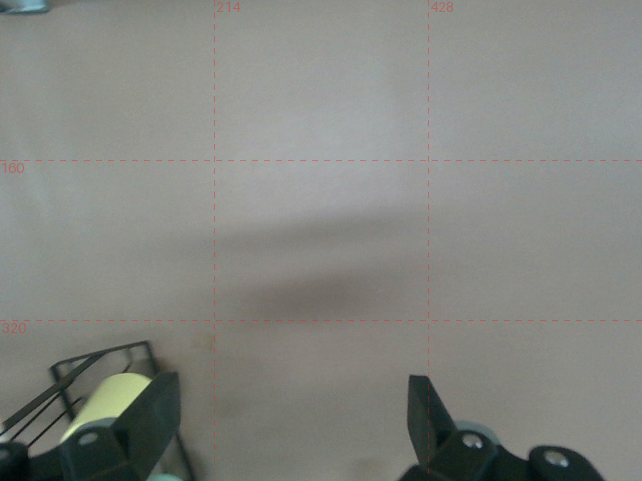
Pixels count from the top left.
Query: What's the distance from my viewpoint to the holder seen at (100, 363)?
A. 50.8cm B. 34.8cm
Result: A
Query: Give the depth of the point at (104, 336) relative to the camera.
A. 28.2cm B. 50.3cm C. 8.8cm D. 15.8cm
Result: B
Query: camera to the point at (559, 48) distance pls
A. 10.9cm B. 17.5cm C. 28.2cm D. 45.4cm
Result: D
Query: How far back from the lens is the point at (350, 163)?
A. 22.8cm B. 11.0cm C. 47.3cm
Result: C
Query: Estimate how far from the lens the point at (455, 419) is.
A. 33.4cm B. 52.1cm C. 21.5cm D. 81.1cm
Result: B
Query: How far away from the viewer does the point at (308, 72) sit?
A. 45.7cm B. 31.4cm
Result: A
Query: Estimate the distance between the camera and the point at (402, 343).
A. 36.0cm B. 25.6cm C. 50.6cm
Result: C
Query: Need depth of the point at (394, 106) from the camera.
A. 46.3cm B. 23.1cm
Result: A
